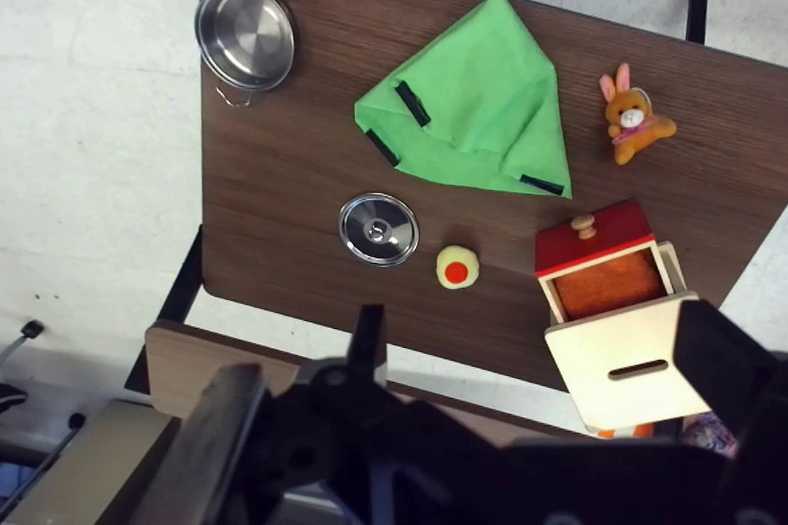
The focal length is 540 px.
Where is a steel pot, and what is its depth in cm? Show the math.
Pixel: (246, 40)
Opposite edges: (199, 45), (295, 45)
Apparent size = 295 − 199 = 96 px
True size ≈ 9.2 cm
Depth = focal length × true size / apparent size = 540 × 9.2 / 96 = 51.8 cm
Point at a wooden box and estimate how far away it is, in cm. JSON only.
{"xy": [622, 357], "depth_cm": 53.7}
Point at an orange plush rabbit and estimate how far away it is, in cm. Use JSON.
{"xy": [628, 121], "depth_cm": 49.2}
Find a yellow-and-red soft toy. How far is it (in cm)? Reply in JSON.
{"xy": [458, 266], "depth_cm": 61.6}
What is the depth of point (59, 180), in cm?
163.4
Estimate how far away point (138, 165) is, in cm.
155.8
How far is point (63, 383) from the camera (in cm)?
217.7
